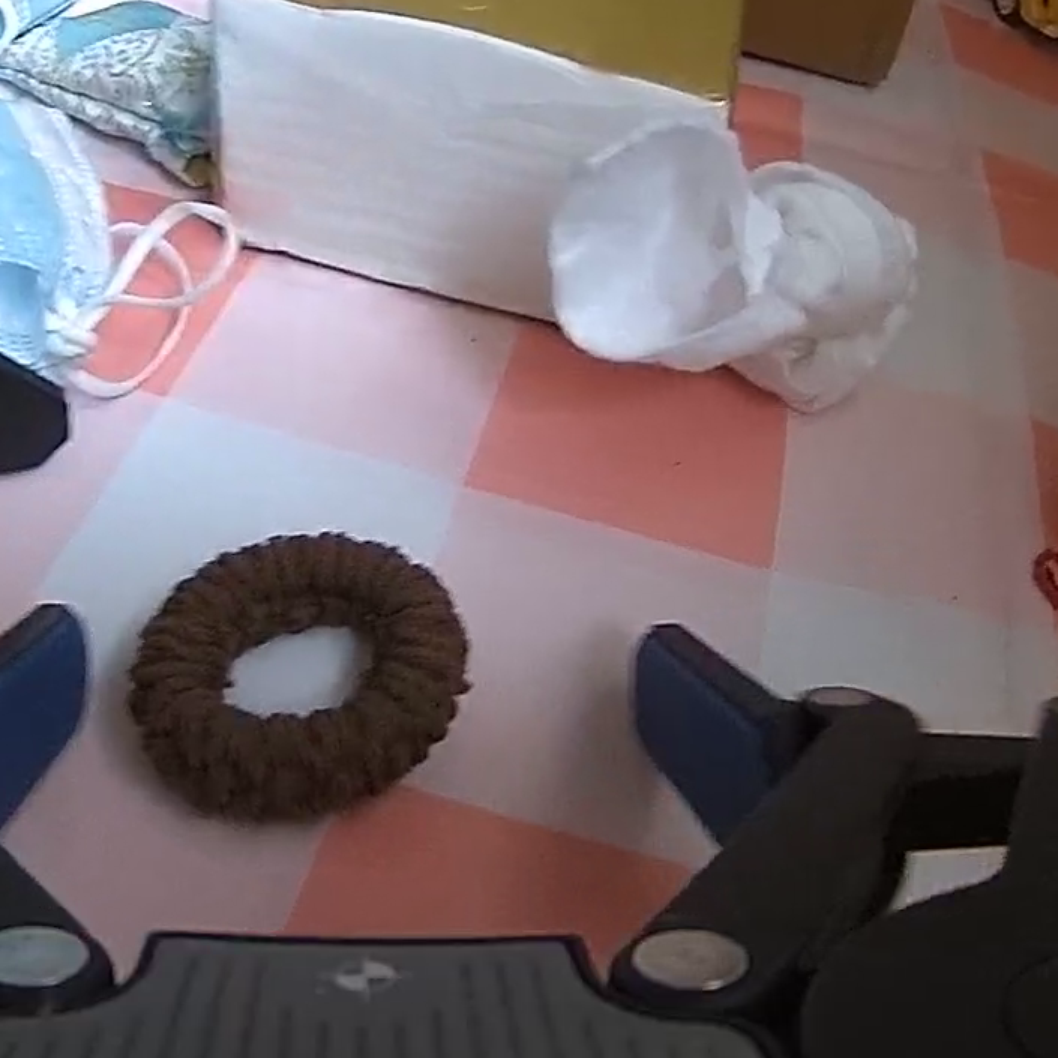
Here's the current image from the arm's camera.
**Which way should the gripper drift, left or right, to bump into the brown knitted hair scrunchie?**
Left.

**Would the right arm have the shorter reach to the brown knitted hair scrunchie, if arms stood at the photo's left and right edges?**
No.

